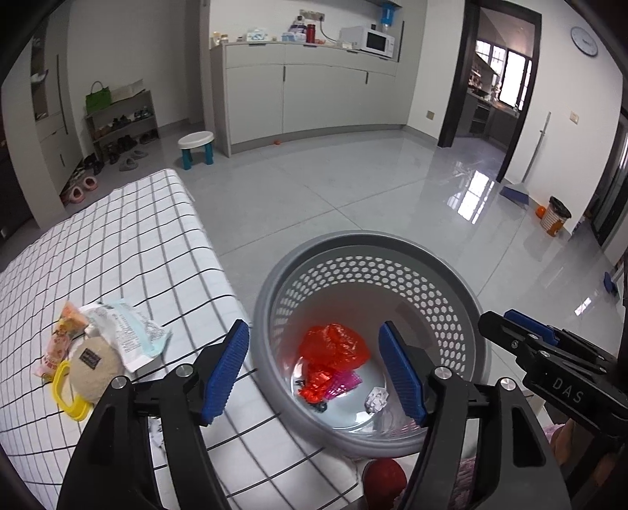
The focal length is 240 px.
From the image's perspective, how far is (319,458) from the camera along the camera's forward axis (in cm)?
15.1

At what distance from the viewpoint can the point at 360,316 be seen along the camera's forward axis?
1.283 ft

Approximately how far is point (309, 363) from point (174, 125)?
305.6cm

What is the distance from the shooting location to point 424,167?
5.457 ft

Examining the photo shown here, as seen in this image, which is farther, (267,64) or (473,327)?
(267,64)

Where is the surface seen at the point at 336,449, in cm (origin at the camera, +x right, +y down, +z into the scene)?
(1.7, 14.6, 14.7)

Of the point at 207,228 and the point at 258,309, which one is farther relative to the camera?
the point at 207,228

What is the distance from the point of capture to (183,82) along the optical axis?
1.873m

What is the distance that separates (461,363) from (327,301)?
0.707 ft

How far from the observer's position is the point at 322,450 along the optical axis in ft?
0.512

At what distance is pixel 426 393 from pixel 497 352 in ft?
2.981

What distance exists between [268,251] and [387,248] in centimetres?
67.9

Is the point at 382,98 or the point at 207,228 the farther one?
the point at 382,98

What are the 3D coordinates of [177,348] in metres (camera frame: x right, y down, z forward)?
(-0.141, 0.088, 0.209)

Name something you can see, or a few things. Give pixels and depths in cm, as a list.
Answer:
- basket [463, 298]: 26.2 cm

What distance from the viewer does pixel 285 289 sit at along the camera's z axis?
0.871 ft

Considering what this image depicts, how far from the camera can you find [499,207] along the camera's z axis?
55.22 inches

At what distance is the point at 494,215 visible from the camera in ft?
4.293
